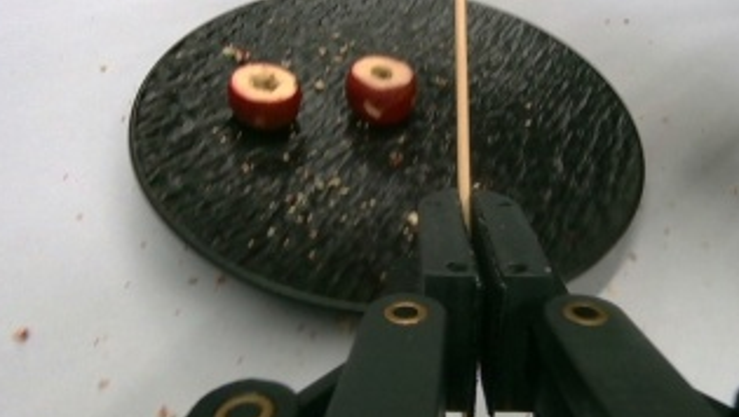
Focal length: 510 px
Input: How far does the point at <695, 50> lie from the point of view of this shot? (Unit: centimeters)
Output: 30.6 cm
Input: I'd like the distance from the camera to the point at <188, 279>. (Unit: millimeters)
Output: 180 mm
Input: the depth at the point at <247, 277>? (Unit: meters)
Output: 0.153 m
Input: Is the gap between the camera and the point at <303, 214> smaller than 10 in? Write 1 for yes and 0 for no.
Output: 1
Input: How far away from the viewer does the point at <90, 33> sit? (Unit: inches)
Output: 11.0 in
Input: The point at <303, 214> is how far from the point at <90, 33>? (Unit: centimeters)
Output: 18.1 cm
